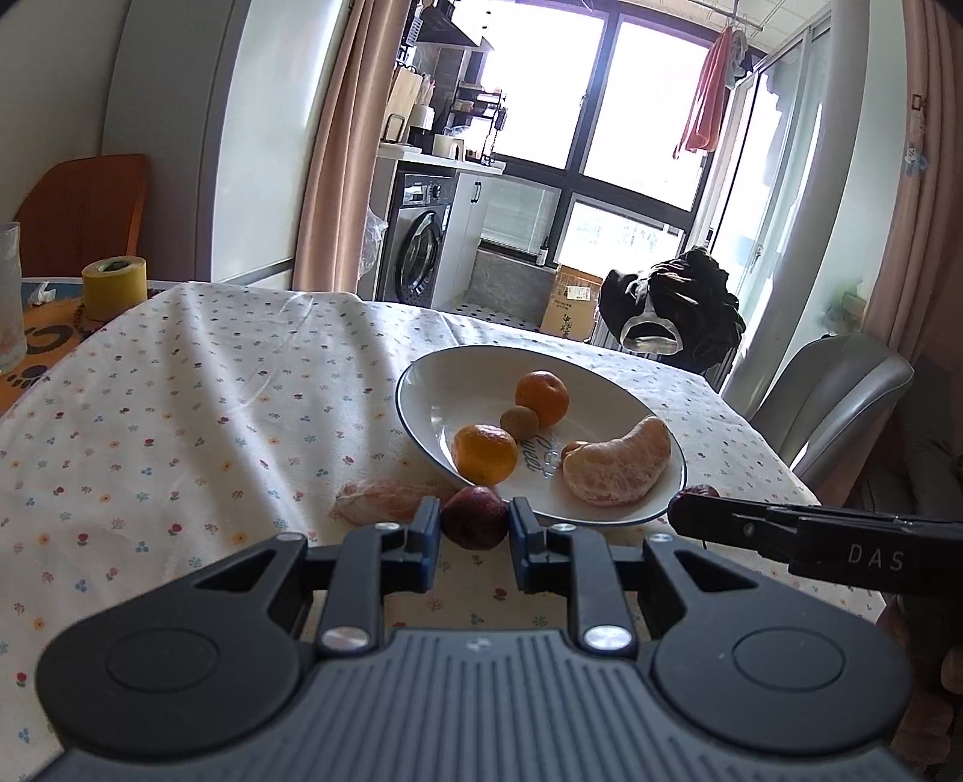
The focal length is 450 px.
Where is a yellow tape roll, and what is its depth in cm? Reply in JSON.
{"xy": [115, 283], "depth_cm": 33.6}
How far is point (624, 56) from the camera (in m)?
2.026
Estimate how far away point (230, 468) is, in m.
0.228
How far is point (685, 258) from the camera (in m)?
1.233
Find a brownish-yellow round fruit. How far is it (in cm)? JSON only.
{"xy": [519, 421], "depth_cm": 32.0}
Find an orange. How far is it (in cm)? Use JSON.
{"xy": [483, 452], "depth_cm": 25.9}
